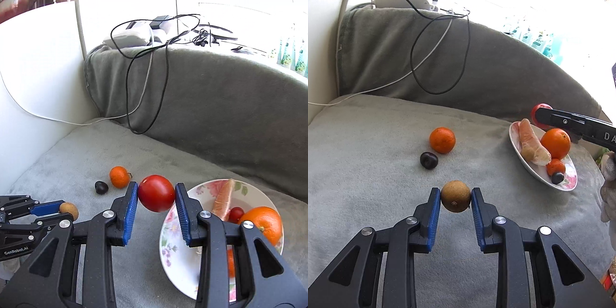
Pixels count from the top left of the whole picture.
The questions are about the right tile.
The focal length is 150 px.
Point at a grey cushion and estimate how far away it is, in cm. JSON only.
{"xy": [362, 186], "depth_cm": 14.1}
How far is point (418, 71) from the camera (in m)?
0.263
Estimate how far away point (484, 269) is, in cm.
11.6
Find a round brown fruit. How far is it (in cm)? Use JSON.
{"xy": [455, 196], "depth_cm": 11.0}
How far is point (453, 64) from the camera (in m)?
0.261
